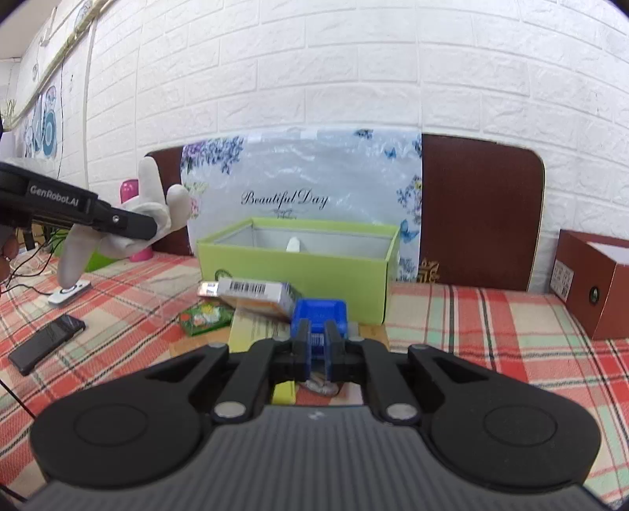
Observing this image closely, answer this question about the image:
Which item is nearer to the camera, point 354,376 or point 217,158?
point 354,376

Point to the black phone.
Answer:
(46, 344)

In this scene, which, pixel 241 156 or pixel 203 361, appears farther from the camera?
pixel 241 156

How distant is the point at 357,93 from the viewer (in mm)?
426

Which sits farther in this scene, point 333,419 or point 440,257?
point 440,257

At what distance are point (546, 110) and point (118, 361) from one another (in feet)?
2.329

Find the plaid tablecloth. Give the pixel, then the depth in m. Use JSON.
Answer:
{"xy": [491, 322], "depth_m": 0.322}

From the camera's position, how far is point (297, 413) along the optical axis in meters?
0.057

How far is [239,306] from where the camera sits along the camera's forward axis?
0.987ft

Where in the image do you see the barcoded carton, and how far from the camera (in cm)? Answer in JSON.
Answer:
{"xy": [255, 295], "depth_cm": 26.7}

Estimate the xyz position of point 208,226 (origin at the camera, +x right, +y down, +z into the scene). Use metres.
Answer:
(-0.222, -0.062, 0.578)

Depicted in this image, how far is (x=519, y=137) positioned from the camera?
0.355 metres

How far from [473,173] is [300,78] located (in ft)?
1.085

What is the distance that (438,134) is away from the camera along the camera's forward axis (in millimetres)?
389

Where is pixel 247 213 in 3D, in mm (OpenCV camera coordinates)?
(-128, -81, 537)

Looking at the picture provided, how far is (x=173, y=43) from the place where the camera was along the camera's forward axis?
49.9 cm

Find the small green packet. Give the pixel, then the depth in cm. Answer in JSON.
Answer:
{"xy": [204, 317], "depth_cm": 34.0}

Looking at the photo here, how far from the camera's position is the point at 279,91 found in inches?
18.37

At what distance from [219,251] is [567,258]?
1.742 feet

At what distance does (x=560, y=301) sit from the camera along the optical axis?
1.108 feet

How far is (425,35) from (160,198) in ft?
1.510

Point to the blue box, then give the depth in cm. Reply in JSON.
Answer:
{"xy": [320, 311], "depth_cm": 28.5}
